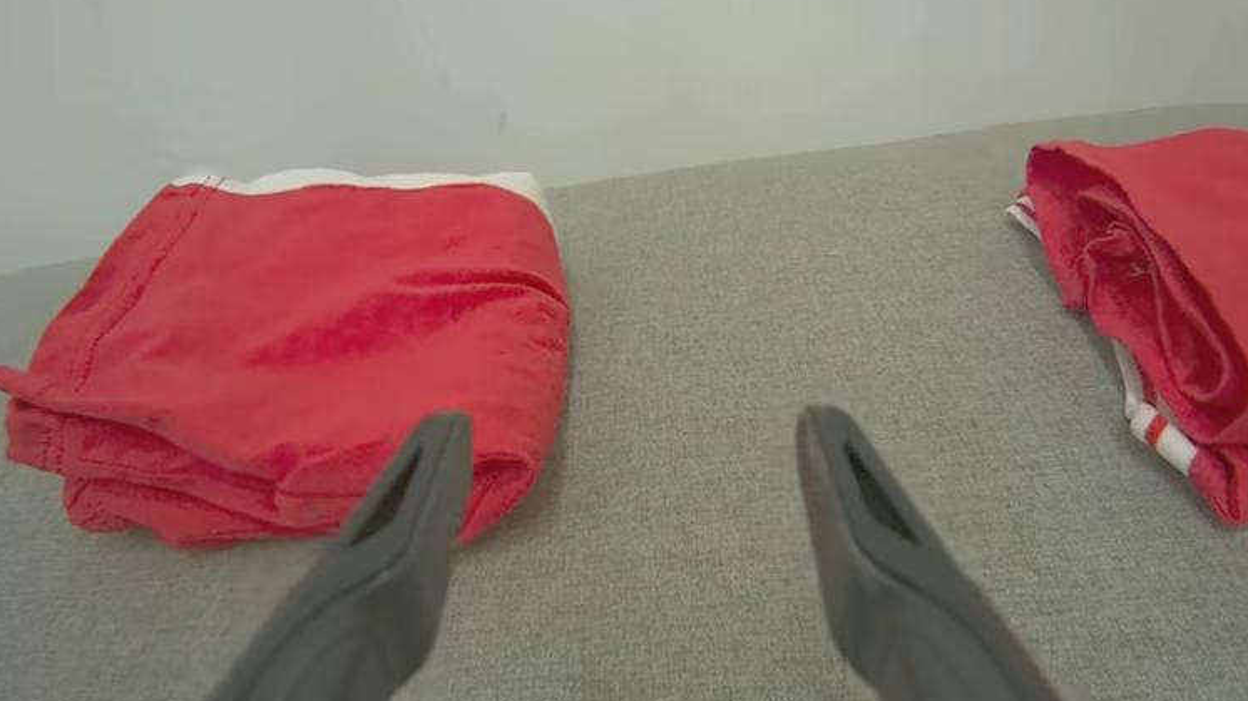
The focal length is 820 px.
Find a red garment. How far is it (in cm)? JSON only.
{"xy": [315, 305], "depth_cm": 26.4}
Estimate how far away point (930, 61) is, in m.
0.582
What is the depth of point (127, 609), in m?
0.228
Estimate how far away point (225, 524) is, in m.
0.227
